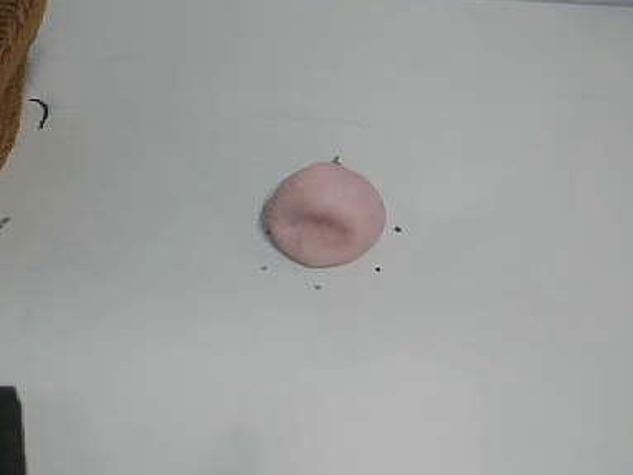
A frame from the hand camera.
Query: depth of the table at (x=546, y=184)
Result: 21 in
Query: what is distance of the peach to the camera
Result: 18 in
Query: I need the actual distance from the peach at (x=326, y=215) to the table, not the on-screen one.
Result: 6 in
